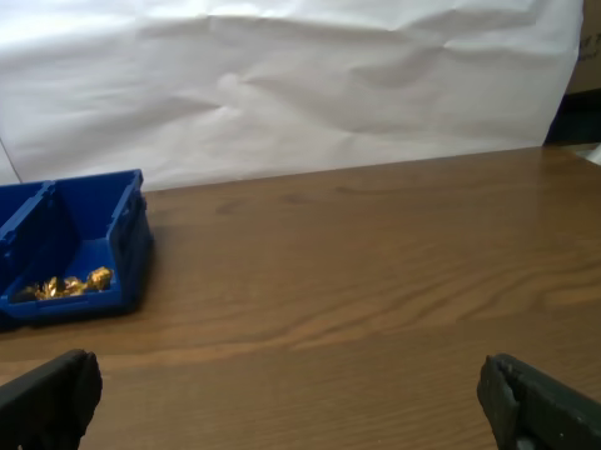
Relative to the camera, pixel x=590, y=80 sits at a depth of 27 inches.
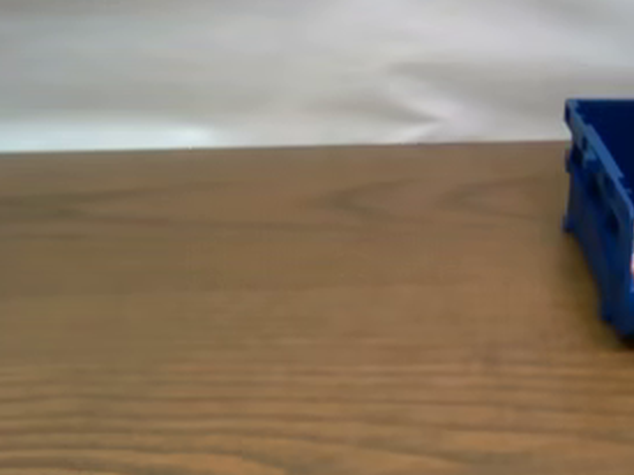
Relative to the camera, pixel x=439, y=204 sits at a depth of 20 inches.
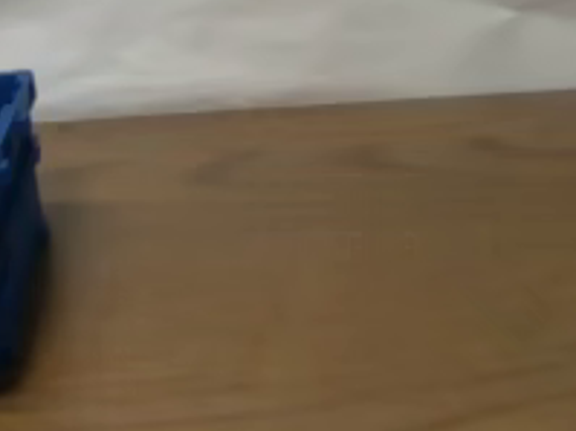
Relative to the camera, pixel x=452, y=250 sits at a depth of 18 inches.
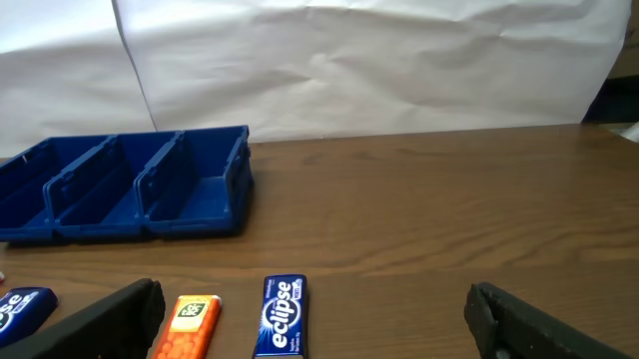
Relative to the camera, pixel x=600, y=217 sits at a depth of 15 inches.
